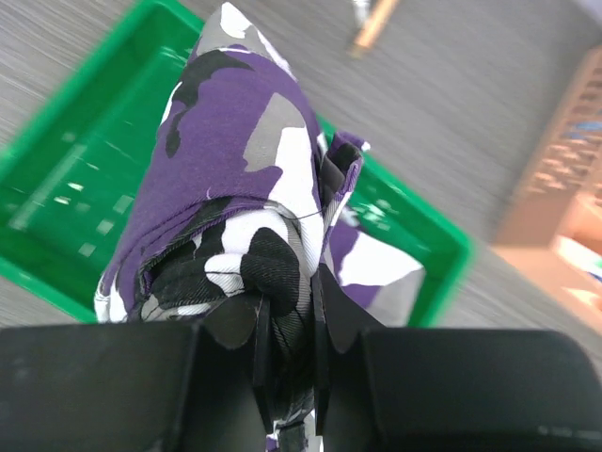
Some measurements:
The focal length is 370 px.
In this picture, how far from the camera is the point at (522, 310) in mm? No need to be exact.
About 446 millimetres.
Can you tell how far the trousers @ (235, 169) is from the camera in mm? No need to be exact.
About 120 millimetres.
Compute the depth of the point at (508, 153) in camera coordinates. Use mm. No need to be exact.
About 450 millimetres.
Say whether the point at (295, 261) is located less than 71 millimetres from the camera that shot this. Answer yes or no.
No.
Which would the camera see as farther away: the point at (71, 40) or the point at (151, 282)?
The point at (71, 40).
